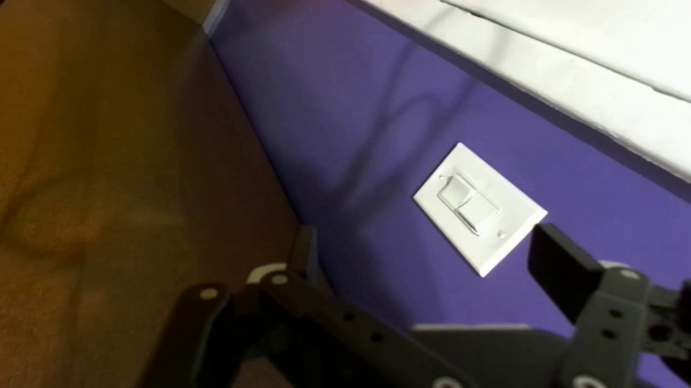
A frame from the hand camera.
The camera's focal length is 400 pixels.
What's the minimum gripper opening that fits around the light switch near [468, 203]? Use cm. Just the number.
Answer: 3.1
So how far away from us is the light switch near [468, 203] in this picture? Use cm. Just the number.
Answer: 38.2
